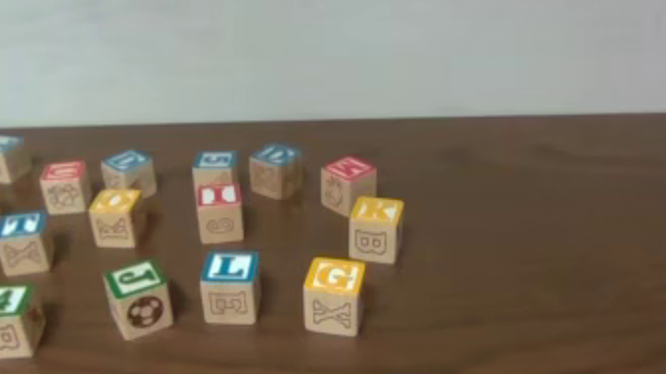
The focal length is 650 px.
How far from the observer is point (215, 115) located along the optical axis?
2.042ft

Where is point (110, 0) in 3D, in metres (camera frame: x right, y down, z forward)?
(-0.202, -0.168, 0.569)

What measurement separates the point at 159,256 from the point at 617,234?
1.000 ft

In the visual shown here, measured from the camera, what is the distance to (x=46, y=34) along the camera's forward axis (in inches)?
22.86

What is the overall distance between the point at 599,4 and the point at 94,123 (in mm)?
471

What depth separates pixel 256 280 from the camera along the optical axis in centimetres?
35.8

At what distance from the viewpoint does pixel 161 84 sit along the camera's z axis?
606 mm

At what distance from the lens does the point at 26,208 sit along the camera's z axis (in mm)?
481

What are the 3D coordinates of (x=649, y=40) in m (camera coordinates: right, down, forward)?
(0.268, -0.125, 0.592)

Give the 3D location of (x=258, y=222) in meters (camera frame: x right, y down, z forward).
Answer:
(-0.054, 0.026, 0.463)

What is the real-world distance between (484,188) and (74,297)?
30.6 cm

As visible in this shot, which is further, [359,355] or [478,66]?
[478,66]

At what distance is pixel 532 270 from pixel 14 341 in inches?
12.16

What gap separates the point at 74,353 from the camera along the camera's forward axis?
342 millimetres

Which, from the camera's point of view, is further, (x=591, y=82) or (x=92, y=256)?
(x=591, y=82)

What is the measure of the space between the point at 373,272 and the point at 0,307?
8.71 inches

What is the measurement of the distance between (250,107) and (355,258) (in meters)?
0.250

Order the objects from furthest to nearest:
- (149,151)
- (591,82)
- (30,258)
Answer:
(591,82), (149,151), (30,258)

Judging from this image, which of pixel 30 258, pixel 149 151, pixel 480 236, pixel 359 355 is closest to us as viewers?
pixel 359 355

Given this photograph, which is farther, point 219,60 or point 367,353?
point 219,60

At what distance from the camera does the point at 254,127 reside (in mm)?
612

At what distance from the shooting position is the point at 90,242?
1.439ft

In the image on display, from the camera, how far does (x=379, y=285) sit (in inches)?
15.65
